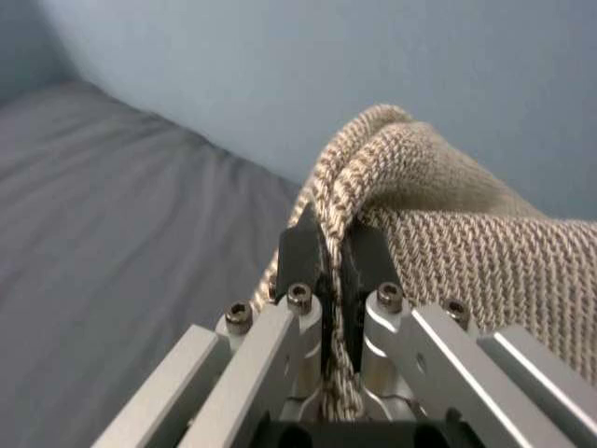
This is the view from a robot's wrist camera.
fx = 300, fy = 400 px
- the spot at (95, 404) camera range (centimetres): 32.7
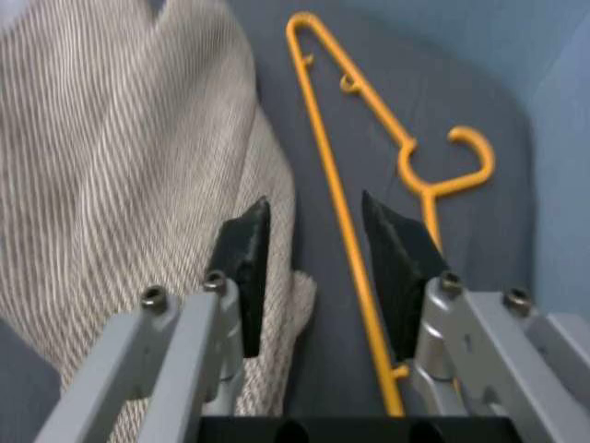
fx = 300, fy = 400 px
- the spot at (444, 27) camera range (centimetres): 47.0
